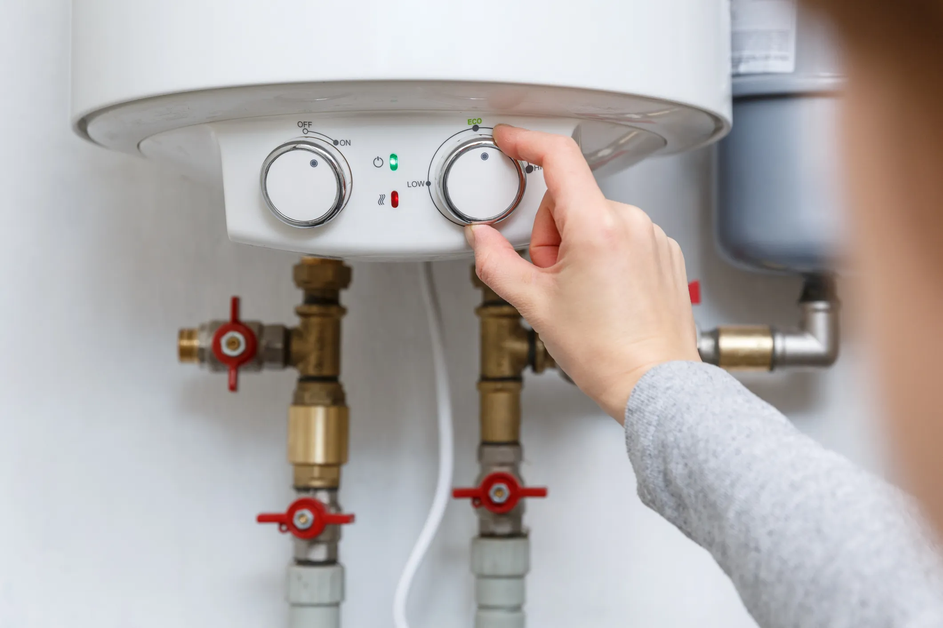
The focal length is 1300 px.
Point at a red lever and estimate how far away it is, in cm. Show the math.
Location: (305, 518)
Opposite edges: (255, 519), (353, 518)
Size in pixels = √((353 - 255)² + (519 - 518)²) = 98 px
Real size ≈ 5.7 cm
Distance from the camera = focal length × real size / size in pixels = 1300 × 5.7 / 98 = 75.6 cm
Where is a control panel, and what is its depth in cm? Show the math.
Location: (377, 183)
Opposite edges: (224, 183), (541, 183)
Size in pixels = 541 - 224 = 317 px
Real size ≈ 14.8 cm
Distance from the camera = focal length × real size / size in pixels = 1300 × 14.8 / 317 = 60.7 cm
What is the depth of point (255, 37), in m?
0.57
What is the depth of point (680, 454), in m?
0.55
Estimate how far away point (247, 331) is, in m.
0.77
